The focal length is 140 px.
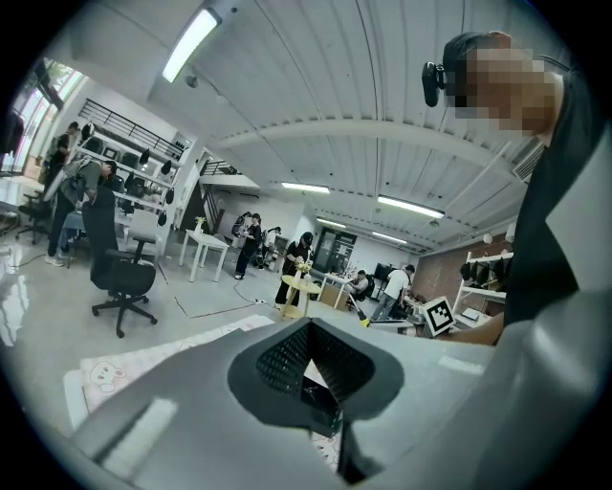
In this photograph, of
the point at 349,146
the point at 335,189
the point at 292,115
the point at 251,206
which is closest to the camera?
the point at 292,115

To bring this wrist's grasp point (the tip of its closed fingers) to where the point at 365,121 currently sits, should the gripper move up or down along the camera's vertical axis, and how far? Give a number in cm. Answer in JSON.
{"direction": "up", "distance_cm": 152.7}

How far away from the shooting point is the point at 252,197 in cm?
506.9

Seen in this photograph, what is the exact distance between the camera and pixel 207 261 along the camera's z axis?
3.138 meters

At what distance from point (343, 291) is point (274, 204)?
11.946 feet

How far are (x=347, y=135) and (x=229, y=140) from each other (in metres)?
2.468

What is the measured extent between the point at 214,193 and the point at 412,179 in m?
6.685

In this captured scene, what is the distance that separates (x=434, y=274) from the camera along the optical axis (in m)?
3.471

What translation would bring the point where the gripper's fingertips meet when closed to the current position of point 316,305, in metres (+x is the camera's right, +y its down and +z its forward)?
(0.227, 1.324, 3.053)

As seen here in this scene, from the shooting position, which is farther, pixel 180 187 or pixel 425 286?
pixel 425 286

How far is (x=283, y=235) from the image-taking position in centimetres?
483.0

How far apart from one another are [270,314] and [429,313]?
2225 mm

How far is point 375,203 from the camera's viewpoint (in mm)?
3326

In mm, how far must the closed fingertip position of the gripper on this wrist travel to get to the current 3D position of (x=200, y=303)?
2183

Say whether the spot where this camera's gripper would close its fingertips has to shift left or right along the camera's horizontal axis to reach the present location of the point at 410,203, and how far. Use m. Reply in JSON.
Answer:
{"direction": "right", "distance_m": 1.698}

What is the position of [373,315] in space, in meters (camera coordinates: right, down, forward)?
(1.656, 1.736, 3.215)

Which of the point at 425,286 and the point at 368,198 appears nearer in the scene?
the point at 368,198

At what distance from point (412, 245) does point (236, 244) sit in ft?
20.130

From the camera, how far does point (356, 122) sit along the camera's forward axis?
138.0 cm

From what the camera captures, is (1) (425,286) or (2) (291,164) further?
(1) (425,286)

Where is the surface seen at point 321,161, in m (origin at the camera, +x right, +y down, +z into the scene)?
(0.289, -1.620, 2.543)

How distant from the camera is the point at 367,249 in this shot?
4.708 meters

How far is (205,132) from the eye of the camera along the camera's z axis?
2.236m

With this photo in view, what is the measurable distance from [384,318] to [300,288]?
103.92 inches

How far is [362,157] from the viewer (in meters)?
2.023

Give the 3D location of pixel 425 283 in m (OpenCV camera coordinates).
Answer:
(3.832, 1.239, 3.852)

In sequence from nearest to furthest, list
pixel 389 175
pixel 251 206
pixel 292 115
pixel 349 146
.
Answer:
pixel 292 115
pixel 349 146
pixel 389 175
pixel 251 206
